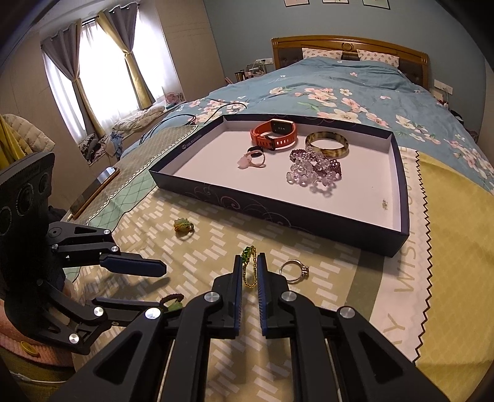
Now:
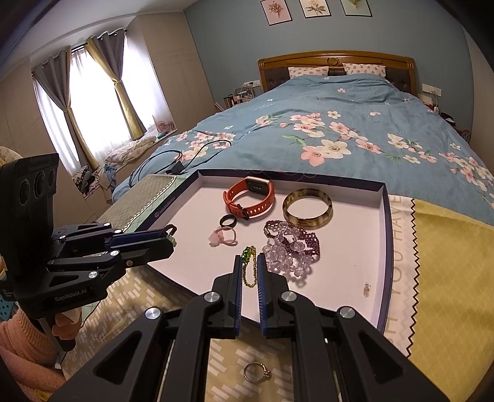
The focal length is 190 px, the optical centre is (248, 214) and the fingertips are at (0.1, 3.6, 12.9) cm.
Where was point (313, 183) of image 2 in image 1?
[331, 127]
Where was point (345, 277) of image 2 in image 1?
[365, 194]
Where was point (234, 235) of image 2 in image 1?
[263, 158]
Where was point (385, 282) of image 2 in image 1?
[401, 200]
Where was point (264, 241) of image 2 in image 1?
[291, 163]
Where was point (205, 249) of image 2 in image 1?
[234, 171]
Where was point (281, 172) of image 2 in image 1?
[303, 116]
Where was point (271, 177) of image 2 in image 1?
[294, 120]
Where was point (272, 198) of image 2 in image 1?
[295, 136]
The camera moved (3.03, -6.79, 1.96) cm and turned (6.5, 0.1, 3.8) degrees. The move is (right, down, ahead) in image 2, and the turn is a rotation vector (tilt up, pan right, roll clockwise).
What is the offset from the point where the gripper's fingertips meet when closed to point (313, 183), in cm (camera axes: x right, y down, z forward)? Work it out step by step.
Same point in image 1: (331, 127)
Lens distortion: too large to triangulate
Depth by eye ~ 23.6 cm
Right of the camera ~ 8.5 cm
Down from the camera ~ -4.0 cm
From the fingertips = (right, down, depth) - fingertips = (8.5, -4.0, 23.6) - (0.1, 3.6, 12.9) = (8.4, -7.6, 10.7) cm
Between the fingers? no
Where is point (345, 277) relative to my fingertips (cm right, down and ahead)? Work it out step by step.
Same point in image 1: (365, 194)
Lens distortion: too large to triangulate
Depth by eye ~ 15.2 cm
Right of the camera ~ 9.0 cm
Down from the camera ~ 5.9 cm
From the fingertips = (right, down, depth) - fingertips = (9.0, 5.9, 15.2) - (0.1, 3.6, 12.9) = (8.9, 2.3, 2.3) cm
Between the fingers? no
